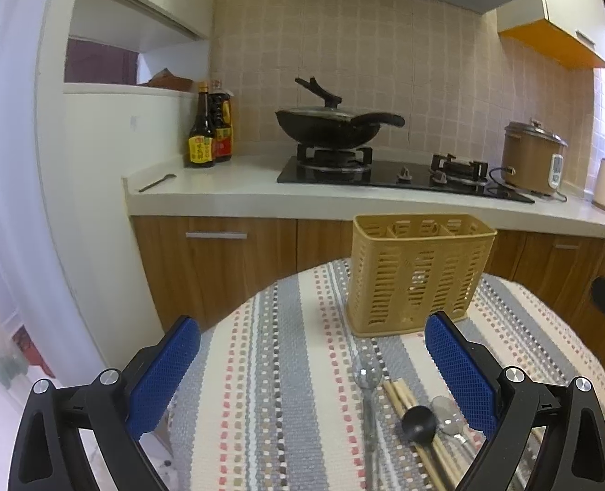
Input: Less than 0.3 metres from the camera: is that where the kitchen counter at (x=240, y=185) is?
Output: No
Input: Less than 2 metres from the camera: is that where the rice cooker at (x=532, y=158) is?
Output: Yes
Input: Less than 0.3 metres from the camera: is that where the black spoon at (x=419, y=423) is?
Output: Yes
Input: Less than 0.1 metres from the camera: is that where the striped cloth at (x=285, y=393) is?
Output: No
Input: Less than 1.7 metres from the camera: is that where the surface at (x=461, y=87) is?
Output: Yes
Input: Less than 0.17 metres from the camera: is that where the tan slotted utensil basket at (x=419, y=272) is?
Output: No
